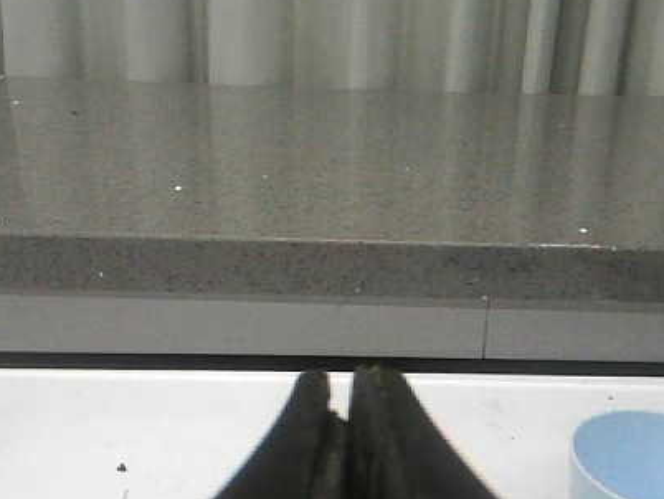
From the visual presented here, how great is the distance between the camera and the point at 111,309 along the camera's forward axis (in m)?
0.547

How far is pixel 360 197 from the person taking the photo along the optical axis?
614 millimetres

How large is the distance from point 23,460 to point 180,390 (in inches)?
4.14

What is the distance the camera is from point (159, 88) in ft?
3.445

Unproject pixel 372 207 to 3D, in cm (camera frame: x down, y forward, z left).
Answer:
(-3.1, 59.3, -3.0)

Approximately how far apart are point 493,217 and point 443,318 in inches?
3.35

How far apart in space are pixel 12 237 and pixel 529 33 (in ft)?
2.603

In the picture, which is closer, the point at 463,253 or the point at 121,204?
the point at 463,253

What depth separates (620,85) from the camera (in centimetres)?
115.0

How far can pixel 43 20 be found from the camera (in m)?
1.063

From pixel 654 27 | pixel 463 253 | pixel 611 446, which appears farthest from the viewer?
pixel 654 27

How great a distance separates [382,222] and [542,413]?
165 mm

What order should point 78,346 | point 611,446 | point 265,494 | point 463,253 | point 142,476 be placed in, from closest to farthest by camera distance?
point 265,494 < point 611,446 < point 142,476 < point 463,253 < point 78,346

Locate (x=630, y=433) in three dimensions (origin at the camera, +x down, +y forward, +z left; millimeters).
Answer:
(82, 361, -133)

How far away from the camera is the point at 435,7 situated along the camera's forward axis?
109.7cm

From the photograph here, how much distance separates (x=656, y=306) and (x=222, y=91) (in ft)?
2.200

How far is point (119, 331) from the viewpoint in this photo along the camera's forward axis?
55.5 centimetres

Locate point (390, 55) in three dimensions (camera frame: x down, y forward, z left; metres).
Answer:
(-0.265, 1.105, -0.080)

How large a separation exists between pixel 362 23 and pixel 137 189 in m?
0.550

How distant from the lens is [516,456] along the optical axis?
0.465 m

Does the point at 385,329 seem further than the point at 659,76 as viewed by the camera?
No

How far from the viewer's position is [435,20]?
3.621 feet

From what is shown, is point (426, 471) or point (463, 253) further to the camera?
point (463, 253)
